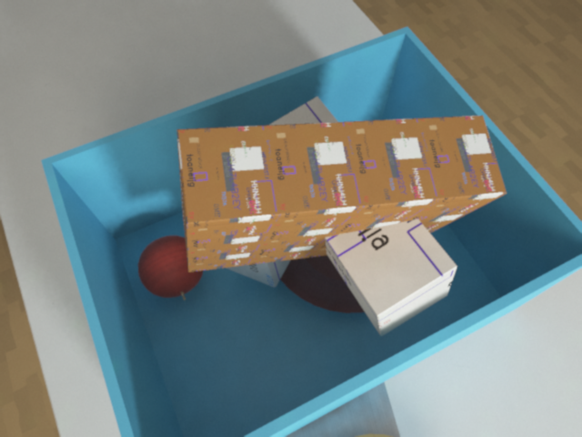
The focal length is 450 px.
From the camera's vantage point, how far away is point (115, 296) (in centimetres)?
42.7

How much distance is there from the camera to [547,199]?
39.6 cm

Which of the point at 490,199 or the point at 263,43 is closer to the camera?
the point at 490,199

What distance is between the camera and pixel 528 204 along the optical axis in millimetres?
420

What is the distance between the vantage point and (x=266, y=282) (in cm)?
48.4

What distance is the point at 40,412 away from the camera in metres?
1.09

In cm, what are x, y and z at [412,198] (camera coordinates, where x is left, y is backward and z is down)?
(-7.9, -28.9, -1.3)

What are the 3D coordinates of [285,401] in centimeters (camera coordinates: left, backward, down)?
(0.5, -47.1, 19.3)

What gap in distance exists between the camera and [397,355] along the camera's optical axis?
0.33 metres

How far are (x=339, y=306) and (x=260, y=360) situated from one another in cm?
10.5

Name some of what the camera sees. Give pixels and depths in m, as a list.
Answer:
- box (326, 183): 0.279 m

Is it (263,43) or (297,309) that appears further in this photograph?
(263,43)

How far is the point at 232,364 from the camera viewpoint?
19.21 inches

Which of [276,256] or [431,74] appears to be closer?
[276,256]

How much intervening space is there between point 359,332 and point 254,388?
0.13m

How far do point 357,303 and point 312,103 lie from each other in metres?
0.23

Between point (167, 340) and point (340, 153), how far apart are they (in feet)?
1.07

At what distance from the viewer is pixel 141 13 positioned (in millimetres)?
754
